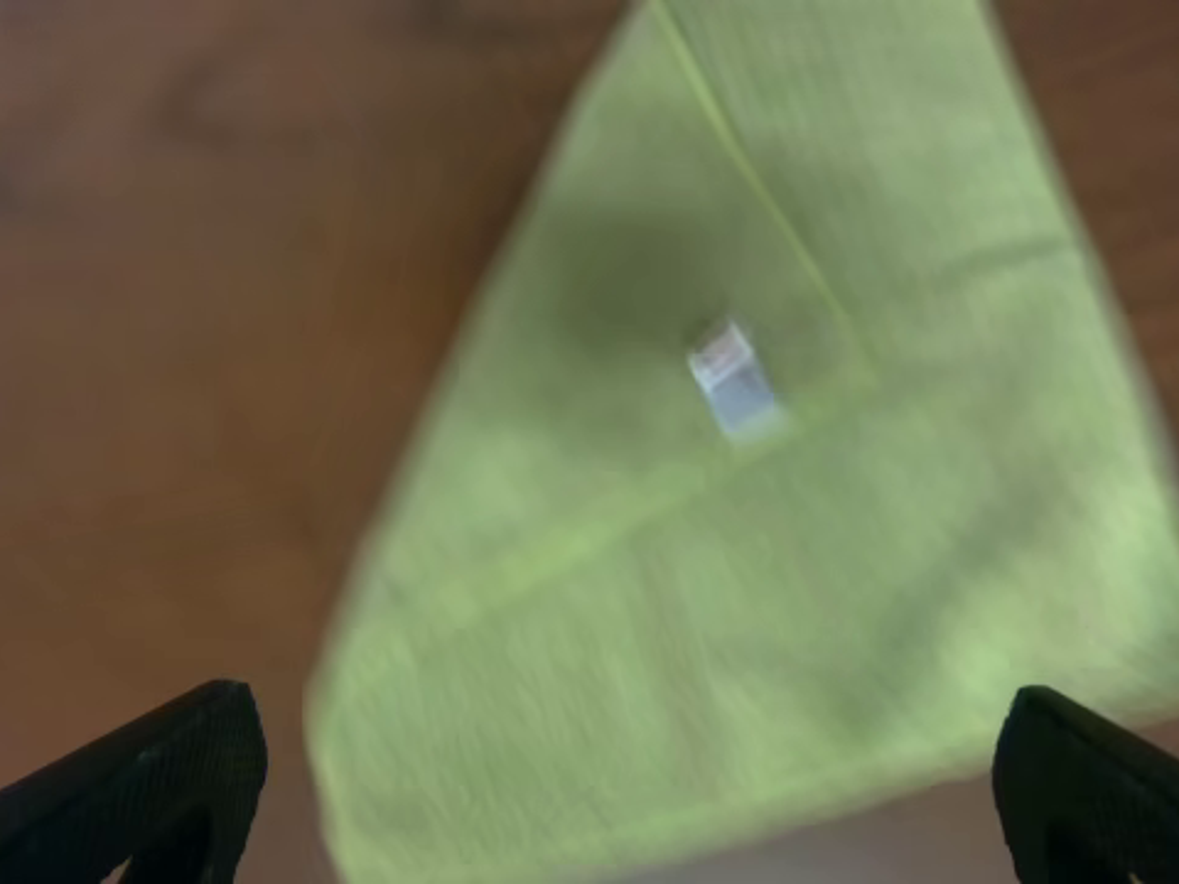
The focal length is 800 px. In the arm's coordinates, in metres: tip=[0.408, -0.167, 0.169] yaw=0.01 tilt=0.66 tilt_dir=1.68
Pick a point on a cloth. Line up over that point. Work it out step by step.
Cloth: at (691, 637)
Spot straight below the gripper: (657, 652)
Error right in the image ≈ 0.012 m
Error up in the image ≈ 0.005 m
Image right, in the arm's axes = (cos(yaw), sin(yaw)) = (cos(0.01), sin(0.01)) = (1.000, 0.010)
Image up, in the arm's axes = (-sin(yaw), cos(yaw)) = (-0.010, 1.000)
Move = error right × image right + error up × image up = 0.012 × (1.000, 0.010) + 0.005 × (-0.010, 1.000) = (0.012, 0.005) m
New position = tip + move = (0.408, -0.167) + (0.012, 0.005) = (0.420, -0.162) m
Length of the move = √(0.012² + 0.005²) = 0.013 m
Lined up to begin with (within 0.02 m)? 0.013 < 0.02, so yes
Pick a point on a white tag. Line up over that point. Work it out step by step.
White tag: at (728, 372)
Spot straight below the gripper: (657, 652)
Error right in the image ≈ 0.025 m
Error up in the image ≈ 0.096 m
Image right, in the arm's axes = (cos(yaw), sin(yaw)) = (cos(0.01), sin(0.01)) = (1.000, 0.010)
Image up, in the arm's axes = (-sin(yaw), cos(yaw)) = (-0.010, 1.000)
Move = error right × image right + error up × image up = 0.025 × (1.000, 0.010) + 0.096 × (-0.010, 1.000) = (0.024, 0.096) m
New position = tip + move = (0.408, -0.167) + (0.024, 0.096) = (0.432, -0.071) m
Length of the move = √(0.024² + 0.096²) = 0.099 m
Lined up to begin with (within 0.02 m)? 0.099 ≥ 0.02, so no
